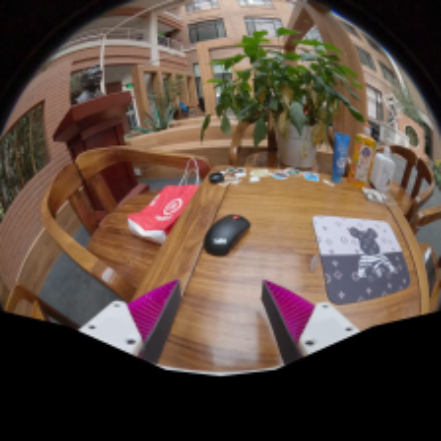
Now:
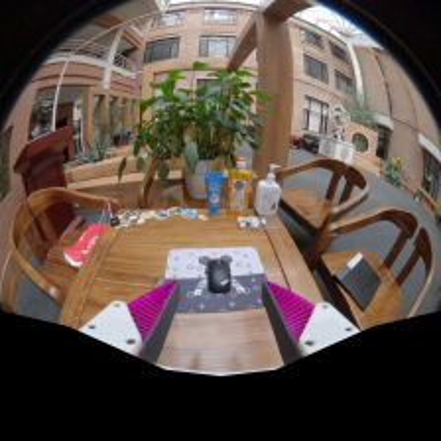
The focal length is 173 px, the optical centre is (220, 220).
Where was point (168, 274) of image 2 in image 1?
[323, 249]
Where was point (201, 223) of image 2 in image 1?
[330, 189]
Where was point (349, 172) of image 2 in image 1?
[419, 164]
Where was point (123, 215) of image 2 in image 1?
[225, 171]
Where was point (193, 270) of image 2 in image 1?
[349, 244]
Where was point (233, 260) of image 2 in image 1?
[378, 235]
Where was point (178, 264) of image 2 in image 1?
[329, 236]
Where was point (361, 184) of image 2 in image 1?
[428, 177]
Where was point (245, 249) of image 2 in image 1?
[382, 223]
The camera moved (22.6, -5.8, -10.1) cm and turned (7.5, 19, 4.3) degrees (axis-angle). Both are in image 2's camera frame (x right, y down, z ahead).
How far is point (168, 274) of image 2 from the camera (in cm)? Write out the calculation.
In image 1: (323, 249)
Lens distortion: too large to triangulate
Depth ≈ 40.7 cm
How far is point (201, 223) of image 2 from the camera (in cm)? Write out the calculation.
In image 1: (330, 189)
Lens distortion: too large to triangulate
Depth ≈ 61.0 cm
